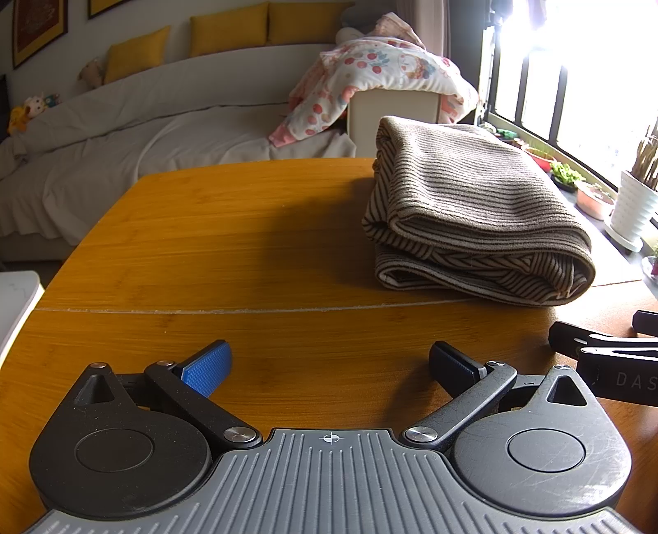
1. Of the two, point (158, 144) and point (441, 74), which is closest to the camera?
point (441, 74)
2. Could you estimate how far point (114, 332) is from the camera? (in centimetres)
16.2
3. depth of point (468, 213)
(in centimetres)
16.8
4. distance from camera to point (162, 229)? (in centimetres)
25.7
5. At what distance from the camera does point (167, 410) appear? (in centimetres)
8.0
